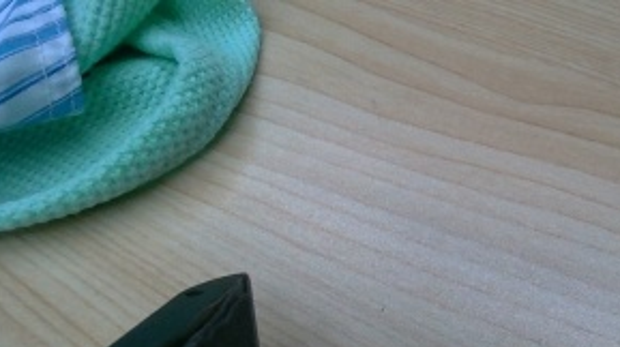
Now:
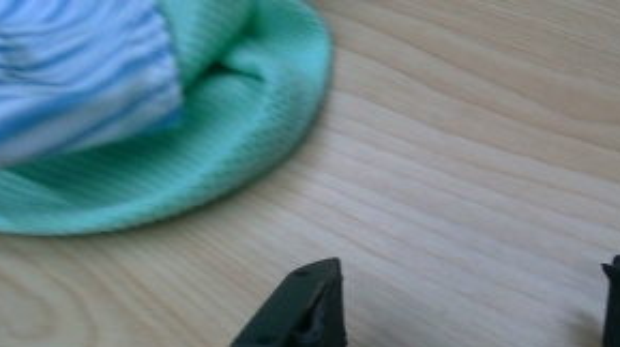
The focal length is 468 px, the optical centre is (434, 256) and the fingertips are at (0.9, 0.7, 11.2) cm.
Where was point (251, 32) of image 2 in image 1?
[167, 11]
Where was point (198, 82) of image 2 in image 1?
[101, 64]
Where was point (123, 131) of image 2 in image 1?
[9, 118]
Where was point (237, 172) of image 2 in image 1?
[146, 163]
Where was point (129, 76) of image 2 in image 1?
[13, 55]
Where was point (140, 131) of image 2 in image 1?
[30, 118]
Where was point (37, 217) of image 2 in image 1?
out of view
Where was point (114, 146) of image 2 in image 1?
out of view
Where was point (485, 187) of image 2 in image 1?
[427, 174]
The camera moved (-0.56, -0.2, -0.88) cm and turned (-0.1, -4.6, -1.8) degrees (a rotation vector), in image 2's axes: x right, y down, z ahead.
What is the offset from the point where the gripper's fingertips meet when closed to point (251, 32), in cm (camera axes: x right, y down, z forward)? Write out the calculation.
In image 1: (167, 11)
Lens distortion: small
With the camera's turn undone = (167, 11) rotated by (0.1, 4.6, 1.8) degrees = (222, 12)
Parallax in x = 222 - 251 = -29 px
Pixels from centre = 222 - 434 = -212 px
Depth = (focal length * move right - pixels from centre * move ahead) / parallax = (468 * (-0.56) - (-212) * (-0.88)) / (-29) = (-262.08 - 186.56) / (-29) = -448.64 / (-29) = 15.5 cm
Right of the camera = (x - centre x) * depth / focal length = (251 - 434) * 15.5 / 468 = -6.1 cm
Down from the camera = (y - centre y) * depth / focal length = (32 - 256) * 15.5 / 468 = -7.4 cm
Offset = (right, down, depth) - fingertips = (-6.1, -7.4, 15.5) - (0.9, 0.7, 11.2) = (-7.0, -8.1, 4.3) cm
Would the fingertips close on that exact spot? no
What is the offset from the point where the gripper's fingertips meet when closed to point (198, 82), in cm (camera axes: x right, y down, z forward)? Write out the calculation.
In image 1: (101, 64)
Lens distortion: small
With the camera's turn undone = (101, 64) rotated by (0.1, 4.6, 1.8) degrees = (160, 64)
Parallax in x = 160 - 198 = -38 px
Pixels from centre = 160 - 434 = -274 px
Depth = (focal length * move right - pixels from centre * move ahead) / parallax = (468 * (-0.56) - (-274) * (-0.88)) / (-38) = (-262.08 - 241.12) / (-38) = -503.2 / (-38) = 13.2 cm
Right of the camera = (x - centre x) * depth / focal length = (198 - 434) * 13.2 / 468 = -6.7 cm
Down from the camera = (y - centre y) * depth / focal length = (82 - 256) * 13.2 / 468 = -4.9 cm
Offset = (right, down, depth) - fingertips = (-6.7, -4.9, 13.2) - (0.9, 0.7, 11.2) = (-7.6, -5.6, 2.0) cm
Would the fingertips close on that exact spot? no
